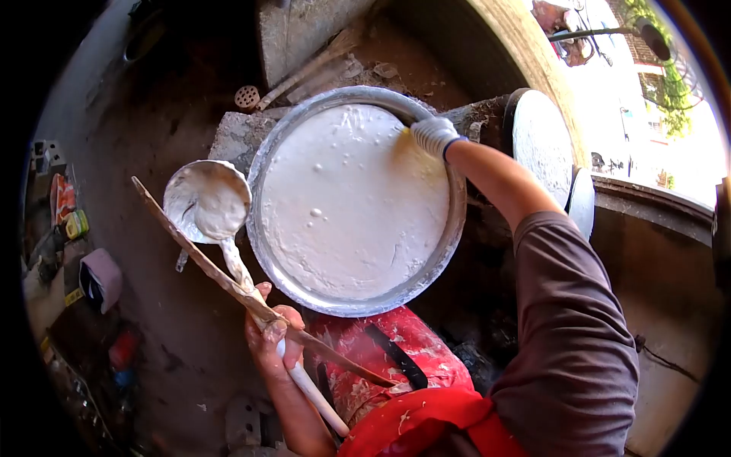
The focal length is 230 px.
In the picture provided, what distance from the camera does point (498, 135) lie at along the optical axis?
45.3cm

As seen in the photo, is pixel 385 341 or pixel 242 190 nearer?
pixel 242 190

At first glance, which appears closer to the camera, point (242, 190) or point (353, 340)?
point (242, 190)

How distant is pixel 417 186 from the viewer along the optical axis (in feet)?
1.822

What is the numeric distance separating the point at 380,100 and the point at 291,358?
49.8 centimetres

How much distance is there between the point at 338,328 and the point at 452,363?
1.084ft

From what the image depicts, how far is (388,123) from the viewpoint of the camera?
48.8 cm

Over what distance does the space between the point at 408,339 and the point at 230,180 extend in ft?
1.651

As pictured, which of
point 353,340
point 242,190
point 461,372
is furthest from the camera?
point 353,340

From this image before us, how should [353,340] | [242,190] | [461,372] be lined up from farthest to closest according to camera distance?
[353,340], [461,372], [242,190]

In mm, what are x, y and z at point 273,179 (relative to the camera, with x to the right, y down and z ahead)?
(-206, -115, 433)

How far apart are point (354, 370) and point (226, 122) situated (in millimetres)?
718

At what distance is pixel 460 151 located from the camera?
343mm

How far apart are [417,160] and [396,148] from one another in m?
0.063

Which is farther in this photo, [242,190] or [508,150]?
[508,150]

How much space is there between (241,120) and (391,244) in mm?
567

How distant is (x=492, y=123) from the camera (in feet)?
1.551

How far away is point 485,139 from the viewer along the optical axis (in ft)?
1.634

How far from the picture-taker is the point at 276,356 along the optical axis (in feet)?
0.711

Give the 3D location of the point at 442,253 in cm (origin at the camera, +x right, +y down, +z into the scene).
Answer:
(17.9, 4.7, 60.6)

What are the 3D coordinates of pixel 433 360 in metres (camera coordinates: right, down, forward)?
(0.123, 0.266, 0.435)

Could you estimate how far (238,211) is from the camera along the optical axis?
8.20 inches

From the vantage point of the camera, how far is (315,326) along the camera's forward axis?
2.192 ft
